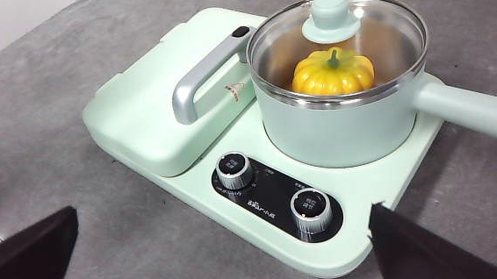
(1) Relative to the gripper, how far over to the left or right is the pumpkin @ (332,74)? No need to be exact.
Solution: 11 centimetres right
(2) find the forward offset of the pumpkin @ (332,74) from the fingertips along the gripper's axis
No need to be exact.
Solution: 28 centimetres
